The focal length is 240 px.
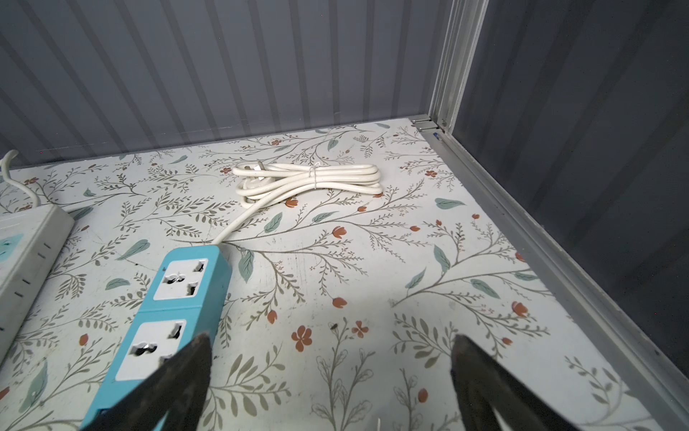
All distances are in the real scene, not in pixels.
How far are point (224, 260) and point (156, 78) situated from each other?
336mm

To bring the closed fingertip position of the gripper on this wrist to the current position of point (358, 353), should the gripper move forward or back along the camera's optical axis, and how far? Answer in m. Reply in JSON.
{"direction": "forward", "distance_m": 0.085}

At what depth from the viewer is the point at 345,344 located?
0.18m

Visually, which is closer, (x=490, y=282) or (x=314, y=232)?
(x=490, y=282)

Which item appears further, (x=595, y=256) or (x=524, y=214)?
(x=524, y=214)

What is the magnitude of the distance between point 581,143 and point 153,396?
373 mm

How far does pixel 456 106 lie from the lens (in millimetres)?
439

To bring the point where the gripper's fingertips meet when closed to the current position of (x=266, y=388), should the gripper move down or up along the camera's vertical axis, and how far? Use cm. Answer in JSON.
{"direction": "down", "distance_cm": 6.6}

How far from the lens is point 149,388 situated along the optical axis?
6.5cm

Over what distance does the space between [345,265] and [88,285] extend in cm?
25.0

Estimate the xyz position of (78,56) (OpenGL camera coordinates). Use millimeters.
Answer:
(-368, 208, -349)

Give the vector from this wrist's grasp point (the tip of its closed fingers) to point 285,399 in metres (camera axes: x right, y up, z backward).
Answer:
(-0.030, -0.069, -0.069)

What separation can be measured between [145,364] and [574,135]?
1.389 feet

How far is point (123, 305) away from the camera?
0.715 ft

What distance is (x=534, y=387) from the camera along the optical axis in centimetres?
15.9

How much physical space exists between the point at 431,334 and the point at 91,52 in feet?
1.79

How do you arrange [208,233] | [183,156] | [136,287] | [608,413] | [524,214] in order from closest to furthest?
[608,413], [136,287], [208,233], [524,214], [183,156]

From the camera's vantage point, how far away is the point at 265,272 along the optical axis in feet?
0.76

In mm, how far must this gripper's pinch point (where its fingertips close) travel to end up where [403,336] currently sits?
114

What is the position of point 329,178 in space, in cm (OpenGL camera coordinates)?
(-0.2, 3.4, -28.6)

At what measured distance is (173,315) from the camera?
0.578 feet

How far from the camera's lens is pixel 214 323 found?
7.68 inches

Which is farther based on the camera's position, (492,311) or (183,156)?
(183,156)

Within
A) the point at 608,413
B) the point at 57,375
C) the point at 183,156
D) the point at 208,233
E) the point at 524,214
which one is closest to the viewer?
the point at 608,413

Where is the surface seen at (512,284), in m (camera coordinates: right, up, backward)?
(0.156, -0.060, -0.208)

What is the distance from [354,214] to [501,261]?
148 millimetres

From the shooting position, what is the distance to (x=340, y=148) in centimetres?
37.7
